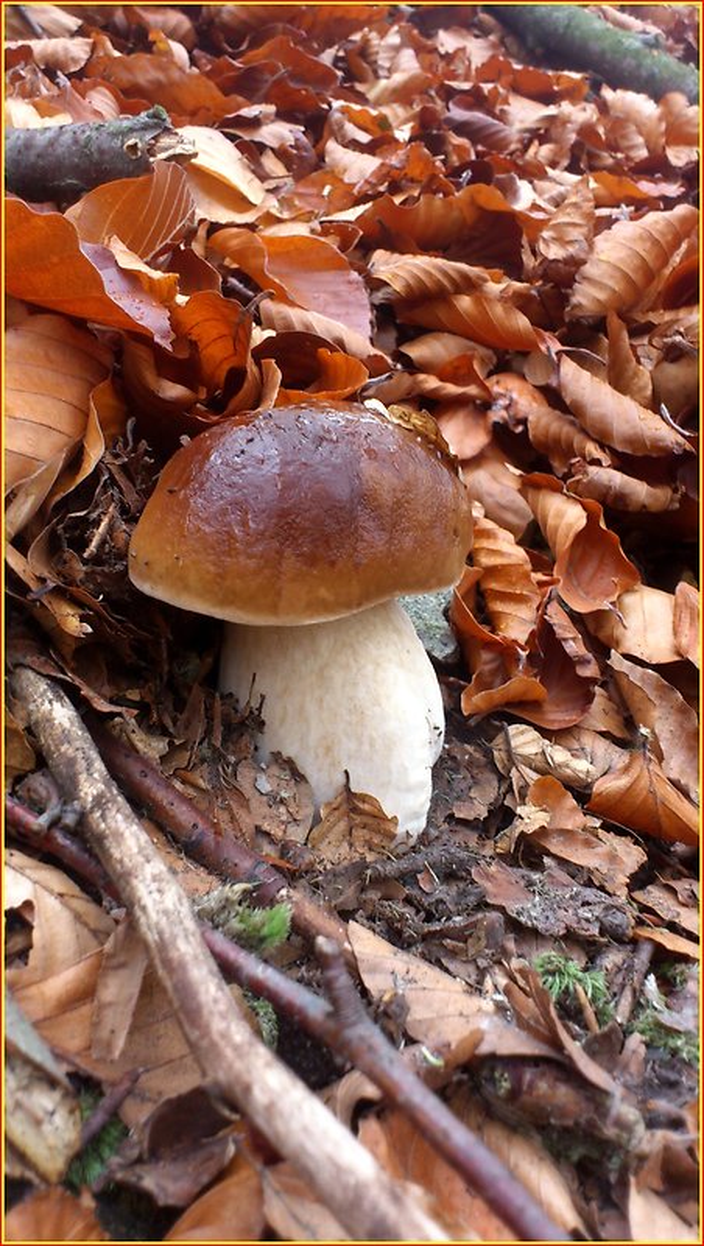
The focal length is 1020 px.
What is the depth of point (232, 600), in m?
0.257
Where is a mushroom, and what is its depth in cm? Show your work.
Position in the image: (320, 583)
Edge pixels: (264, 411), (401, 835)
Size in the image = √((401 − 264)² + (835 − 411)²) = 446 px
True size ≈ 11.8 cm
Distance = focal length × true size / size in the image = 1020 × 11.8 / 446 = 27.0 cm
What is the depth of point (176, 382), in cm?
30.2
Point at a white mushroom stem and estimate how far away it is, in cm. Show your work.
Position in the image: (344, 704)
Edge pixels: (226, 623), (429, 773)
Size in the image = √((429 − 226)² + (773 − 623)²) = 252 px
True size ≈ 7.3 cm
Distance = focal length × true size / size in the image = 1020 × 7.3 / 252 = 29.5 cm
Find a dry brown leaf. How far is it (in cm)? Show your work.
Position in the image: (140, 1045)
Edge pixels: (13, 986), (193, 1086)
Size in the image = √((193 − 13)² + (1086 − 986)²) = 206 px
True size ≈ 4.2 cm
Distance = focal length × true size / size in the image = 1020 × 4.2 / 206 = 20.8 cm
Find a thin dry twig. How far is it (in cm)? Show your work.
Position in the image: (387, 1075)
Edge pixels: (203, 929), (564, 1240)
Size in the image = √((564 − 203)² + (1240 − 929)²) = 476 px
True size ≈ 8.8 cm
Distance = focal length × true size / size in the image = 1020 × 8.8 / 476 = 18.9 cm
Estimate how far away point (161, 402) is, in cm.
29.3
